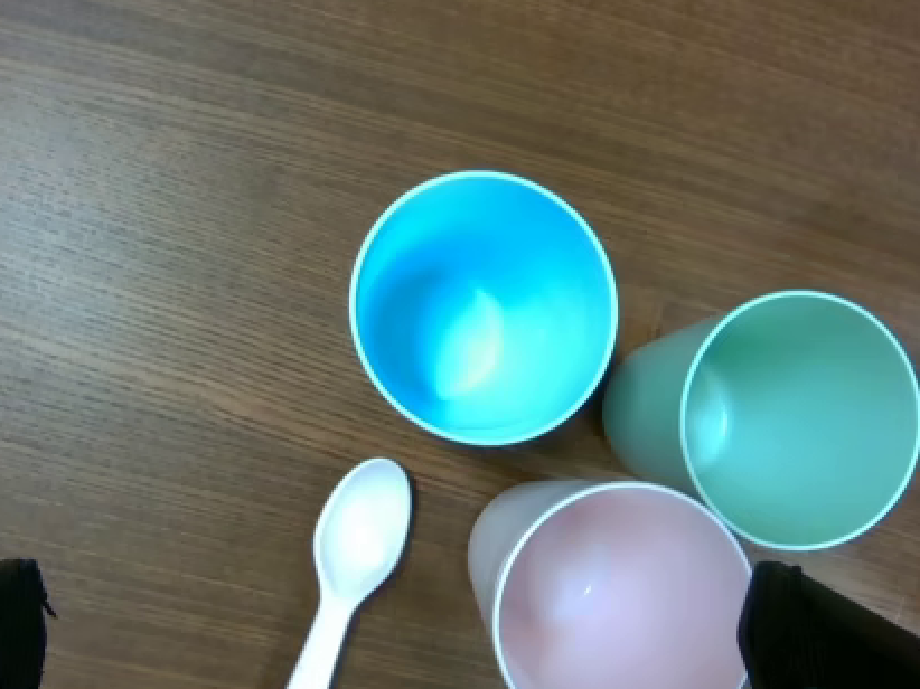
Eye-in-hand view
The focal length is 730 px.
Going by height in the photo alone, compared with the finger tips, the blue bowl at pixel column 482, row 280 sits higher.
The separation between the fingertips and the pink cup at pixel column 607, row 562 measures 18.1 centimeters.
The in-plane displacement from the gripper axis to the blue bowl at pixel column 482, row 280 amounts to 3.3 centimeters right and 3.1 centimeters down.
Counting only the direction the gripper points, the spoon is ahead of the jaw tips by 14.1 centimeters.
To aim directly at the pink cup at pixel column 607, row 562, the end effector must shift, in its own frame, down.
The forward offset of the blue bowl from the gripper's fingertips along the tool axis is 19.1 centimeters.
